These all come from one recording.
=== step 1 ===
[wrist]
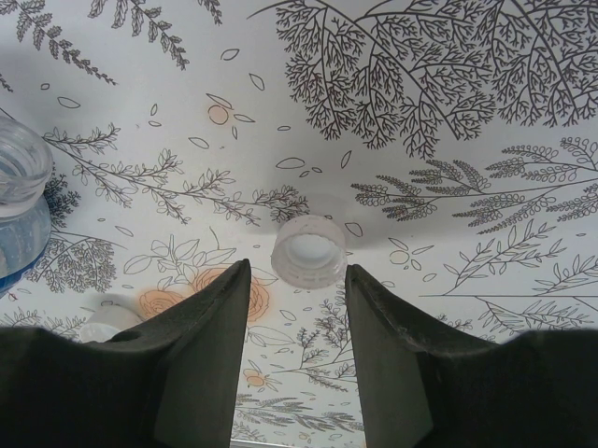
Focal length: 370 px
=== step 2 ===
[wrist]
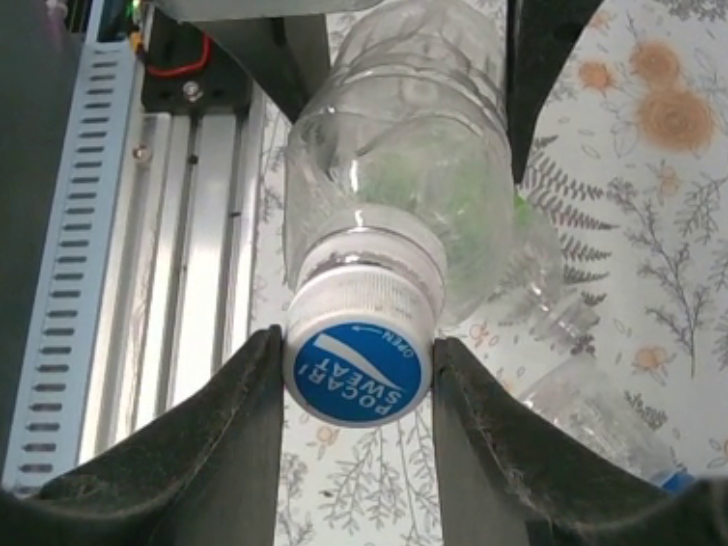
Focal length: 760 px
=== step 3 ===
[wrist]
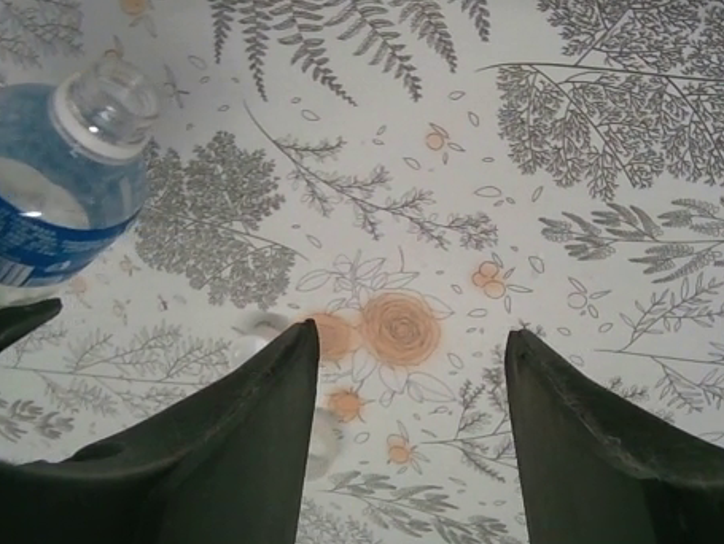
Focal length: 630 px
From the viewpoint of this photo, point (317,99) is 28.1 centimeters away.
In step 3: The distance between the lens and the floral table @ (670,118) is 23.5 centimeters.
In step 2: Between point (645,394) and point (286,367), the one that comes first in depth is point (286,367).
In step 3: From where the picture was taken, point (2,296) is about 25.0 centimeters away.
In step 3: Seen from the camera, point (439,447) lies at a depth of 32.0 centimeters.
